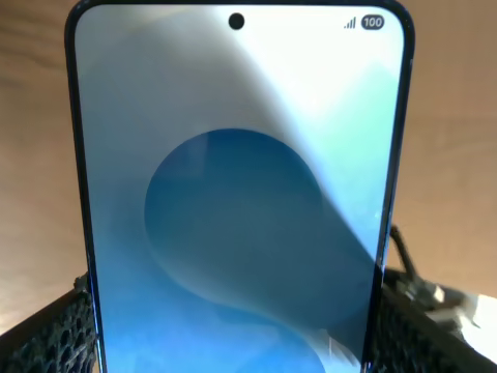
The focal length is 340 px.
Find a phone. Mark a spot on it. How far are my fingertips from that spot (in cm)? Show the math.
Where the fingertips would meet: at (233, 306), depth ≈ 9.5 cm
Phone: at (239, 97), depth ≈ 7.7 cm
Forward = object depth - fingertip depth = 7.7 - 9.5 = -1.8 cm
Right of the fingertips ≈ 0.2 cm
Down from the fingertips ≈ -5.4 cm
Distance = √(forward² + right² + down²) = √((-1.8)² + 0.2² + (-5.4)²) = 5.7 cm
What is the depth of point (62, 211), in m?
0.27
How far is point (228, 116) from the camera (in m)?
0.08
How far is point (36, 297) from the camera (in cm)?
26.6
